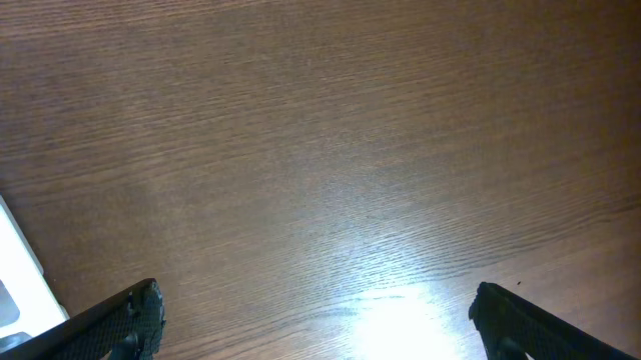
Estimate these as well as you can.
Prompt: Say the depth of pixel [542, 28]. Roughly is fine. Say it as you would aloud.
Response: Thirty centimetres.

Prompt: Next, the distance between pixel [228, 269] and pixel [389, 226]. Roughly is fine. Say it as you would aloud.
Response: Fourteen centimetres.

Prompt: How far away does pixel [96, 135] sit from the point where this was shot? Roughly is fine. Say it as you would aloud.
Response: Twenty-two centimetres.

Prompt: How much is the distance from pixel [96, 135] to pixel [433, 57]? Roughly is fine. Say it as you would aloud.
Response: Twenty-seven centimetres.

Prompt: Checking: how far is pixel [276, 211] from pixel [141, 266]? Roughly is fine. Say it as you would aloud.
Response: Eleven centimetres.

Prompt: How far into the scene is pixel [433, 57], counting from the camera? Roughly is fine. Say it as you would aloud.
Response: Twenty-eight centimetres.

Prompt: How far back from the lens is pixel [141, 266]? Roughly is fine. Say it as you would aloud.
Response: Twenty-five centimetres.

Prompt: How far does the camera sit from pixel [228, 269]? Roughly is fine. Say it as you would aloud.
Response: Twenty-seven centimetres.

